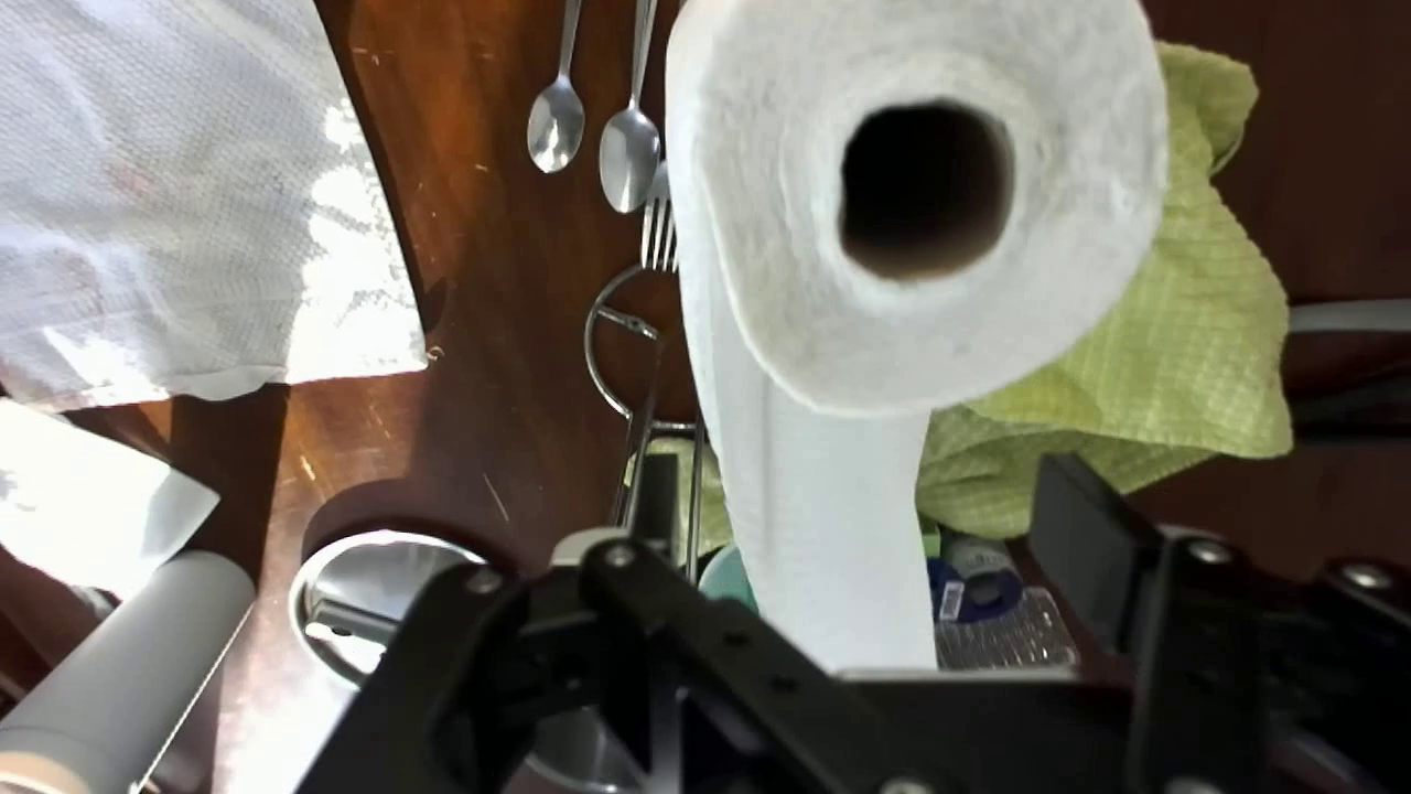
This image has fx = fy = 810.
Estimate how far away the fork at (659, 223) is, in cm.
48.3
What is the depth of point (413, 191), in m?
0.47
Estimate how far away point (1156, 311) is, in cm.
43.1
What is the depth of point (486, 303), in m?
0.51
